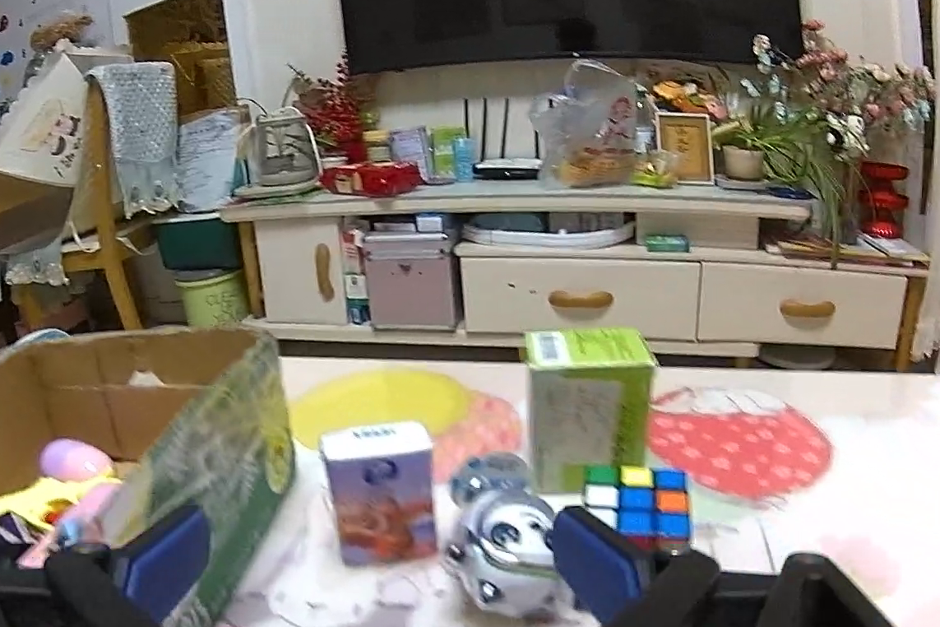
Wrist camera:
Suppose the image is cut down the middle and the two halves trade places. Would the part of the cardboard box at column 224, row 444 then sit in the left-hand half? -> no
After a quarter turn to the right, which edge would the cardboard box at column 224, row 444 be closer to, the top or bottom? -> top
